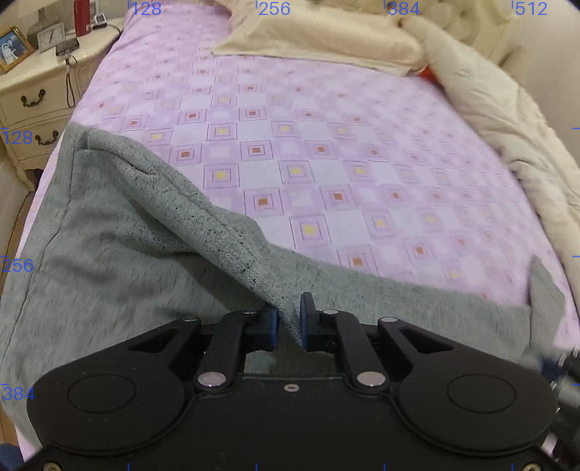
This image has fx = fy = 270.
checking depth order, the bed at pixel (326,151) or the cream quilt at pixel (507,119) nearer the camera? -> the bed
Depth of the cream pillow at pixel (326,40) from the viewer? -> 52.3 cm
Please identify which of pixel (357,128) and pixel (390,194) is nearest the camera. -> pixel (390,194)
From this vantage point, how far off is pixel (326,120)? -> 36.9 cm
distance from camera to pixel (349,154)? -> 33.6 cm
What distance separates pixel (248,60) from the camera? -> 44.9 cm
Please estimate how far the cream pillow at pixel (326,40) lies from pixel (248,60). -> 22.2 cm
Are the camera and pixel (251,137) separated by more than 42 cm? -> no
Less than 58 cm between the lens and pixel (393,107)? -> yes
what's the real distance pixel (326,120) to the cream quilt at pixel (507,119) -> 54.1 cm
